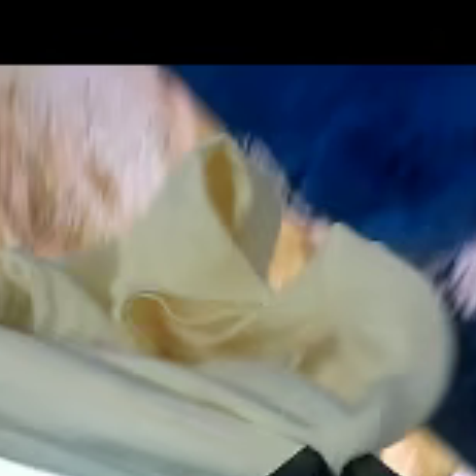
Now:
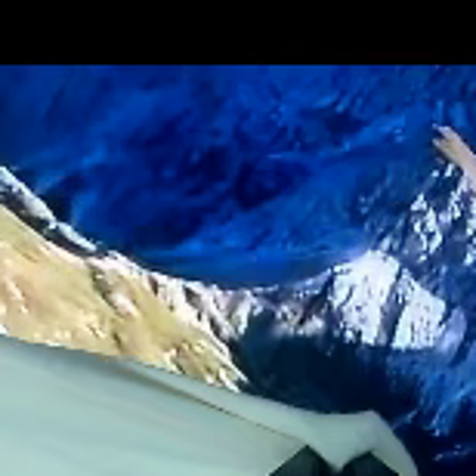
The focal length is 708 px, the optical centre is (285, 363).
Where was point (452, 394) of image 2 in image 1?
out of view
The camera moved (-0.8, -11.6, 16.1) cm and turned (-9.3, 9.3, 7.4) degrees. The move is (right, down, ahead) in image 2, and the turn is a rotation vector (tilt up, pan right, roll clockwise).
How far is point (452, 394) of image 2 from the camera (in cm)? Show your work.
Same point in image 1: out of view, so can't triangulate
Depth ~ 35.2 cm
